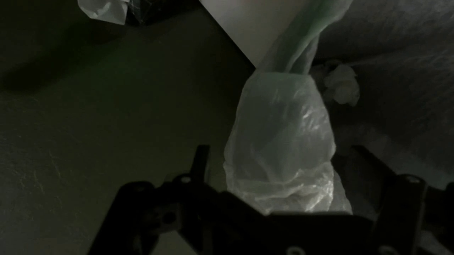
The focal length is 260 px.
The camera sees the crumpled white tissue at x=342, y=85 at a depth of 38.8 centimeters.
